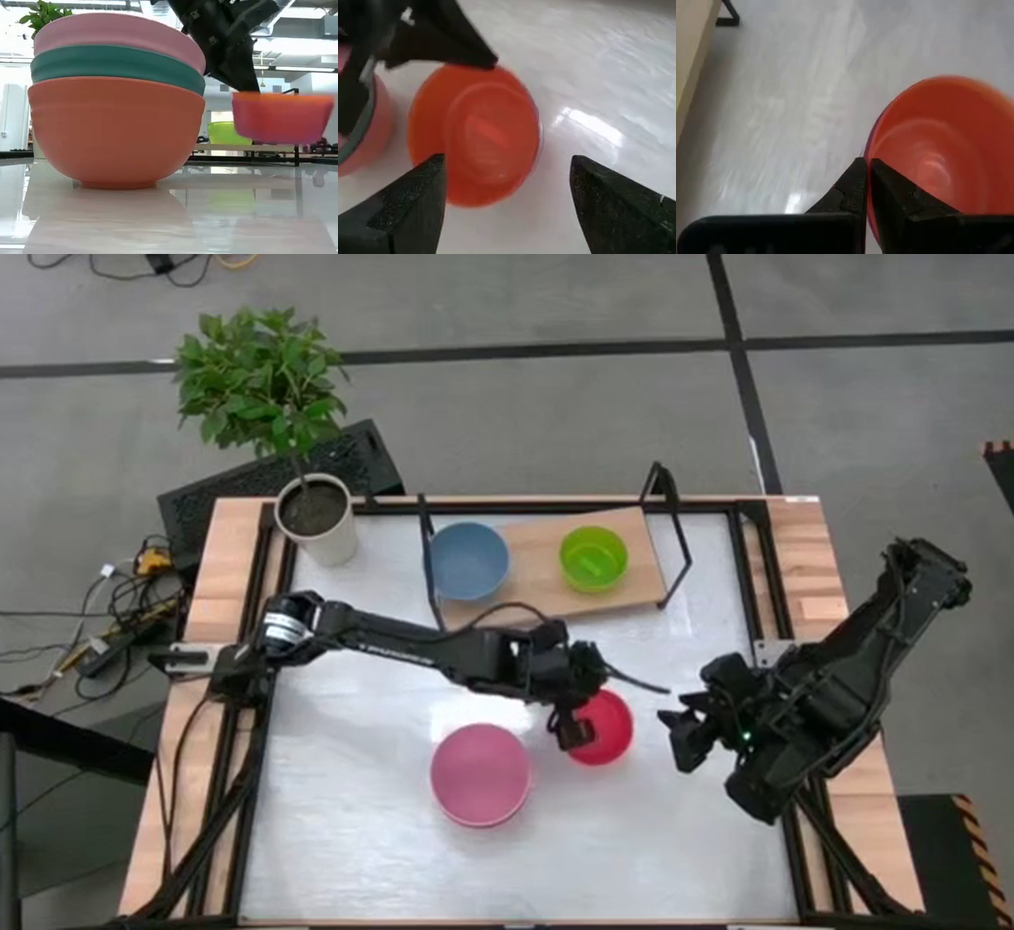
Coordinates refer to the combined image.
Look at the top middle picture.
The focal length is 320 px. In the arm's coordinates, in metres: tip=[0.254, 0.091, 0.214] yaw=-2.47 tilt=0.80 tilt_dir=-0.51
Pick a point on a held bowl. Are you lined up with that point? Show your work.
Held bowl: pixel (476, 134)
Where the gripper would land if lowered straight down: (577, 210)
Gap right in the image ≈ -0.087 m
Gap up in the image ≈ 0.073 m
Image right, in the arm's axes = (cos(yaw), sin(yaw)) = (cos(-2.47), sin(-2.47)) = (-0.783, -0.622)
Image up, in the arm's axes = (-sin(yaw), cos(yaw)) = (0.622, -0.783)
Move = gap right × image right + gap up × image up = -0.087 × (-0.783, -0.622) + 0.073 × (0.622, -0.783) = (0.114, -0.003) m
New position = tip + move = (0.254, 0.091) + (0.114, -0.003) = (0.368, 0.088) m
Length of the move = √(0.114² + (-0.003)²) = 0.114 m
Lined up (within 0.02 m)? 0.114 ≥ 0.02, so no
